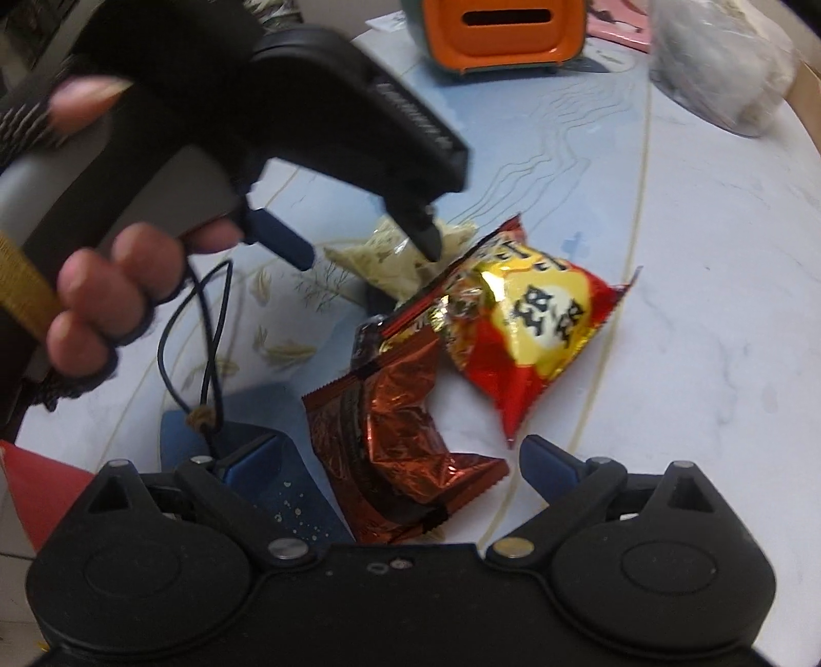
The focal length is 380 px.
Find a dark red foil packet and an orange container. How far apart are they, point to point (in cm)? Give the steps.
Dark red foil packet: pixel (397, 483), depth ≈ 14.4 cm
Orange container: pixel (466, 35), depth ≈ 29.3 cm
Gap across the image ≈ 38.5 cm
Depth gap = 29.3 - 14.4 = 14.9 cm
Straight-line distance = √(gap across the image² + depth gap²) = √(38.5² + 14.9²) = 41.3 cm
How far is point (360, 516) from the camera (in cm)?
15.2
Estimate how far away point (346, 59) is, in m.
0.088
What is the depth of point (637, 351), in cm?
20.1
